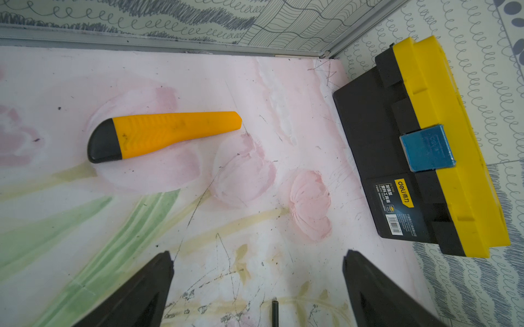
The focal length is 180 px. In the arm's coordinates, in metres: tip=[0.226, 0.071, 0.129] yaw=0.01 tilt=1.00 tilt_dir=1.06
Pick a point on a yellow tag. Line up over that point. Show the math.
Yellow tag: at (401, 183)
Where the gripper would land: (188, 248)
Gap right in the image: about 0.370 m
Gap up in the image: about 0.094 m
Image right, in the arm's axes = (cos(yaw), sin(yaw)) = (cos(0.01), sin(0.01)) = (1.000, 0.010)
Image up, in the arm's axes = (-sin(yaw), cos(yaw)) = (-0.010, 1.000)
Move = gap right * image right + gap up * image up = 0.370 * (1.000, 0.010) + 0.094 * (-0.010, 1.000) = (0.369, 0.098) m
Goal = tip + move = (0.226, 0.071) + (0.369, 0.098) = (0.595, 0.169) m
Length of the move = sqrt(0.369^2 + 0.098^2) = 0.382 m
Lined up to begin with (within 0.02 m)? 0.382 >= 0.02, so no
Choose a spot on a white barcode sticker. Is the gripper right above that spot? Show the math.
White barcode sticker: at (392, 217)
Where the gripper would land: (188, 248)
Gap right in the image: about 0.396 m
Gap up in the image: about 0.037 m
Image right, in the arm's axes = (cos(yaw), sin(yaw)) = (cos(0.01), sin(0.01)) = (1.000, 0.010)
Image up, in the arm's axes = (-sin(yaw), cos(yaw)) = (-0.010, 1.000)
Move = gap right * image right + gap up * image up = 0.396 * (1.000, 0.010) + 0.037 * (-0.010, 1.000) = (0.396, 0.041) m
Goal = tip + move = (0.226, 0.071) + (0.396, 0.041) = (0.622, 0.112) m
Length of the move = sqrt(0.396^2 + 0.041^2) = 0.398 m
Lined up (within 0.02 m)? 0.398 >= 0.02, so no
